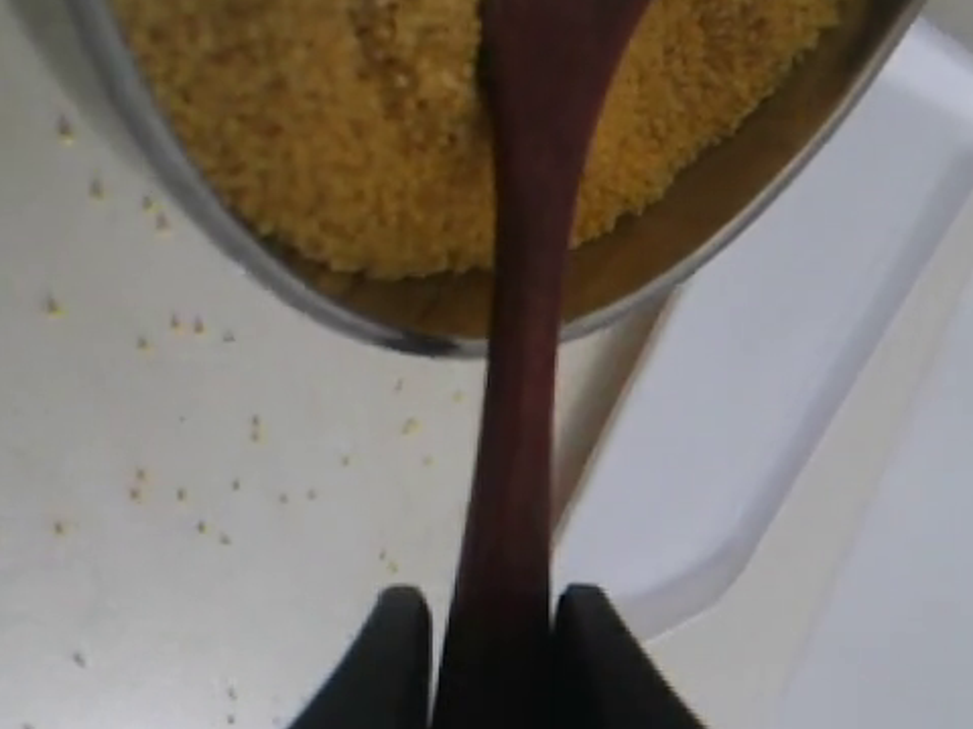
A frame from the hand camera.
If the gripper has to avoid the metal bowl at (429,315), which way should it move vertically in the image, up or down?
down
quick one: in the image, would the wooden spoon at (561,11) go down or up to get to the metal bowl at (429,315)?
down
